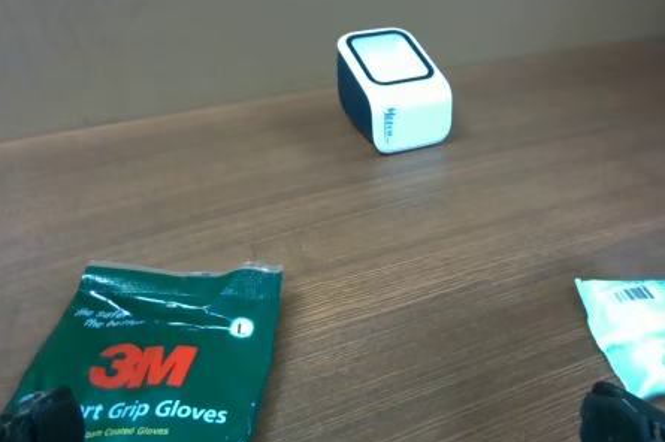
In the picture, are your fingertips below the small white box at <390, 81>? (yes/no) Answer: yes
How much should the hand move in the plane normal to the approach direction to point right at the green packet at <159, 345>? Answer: left by 10.2 centimetres and down by 10.6 centimetres
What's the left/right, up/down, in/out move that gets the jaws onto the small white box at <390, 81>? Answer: right by 5.3 centimetres, up by 0.4 centimetres and forward by 41.6 centimetres
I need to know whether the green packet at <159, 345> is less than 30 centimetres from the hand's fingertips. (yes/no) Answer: yes
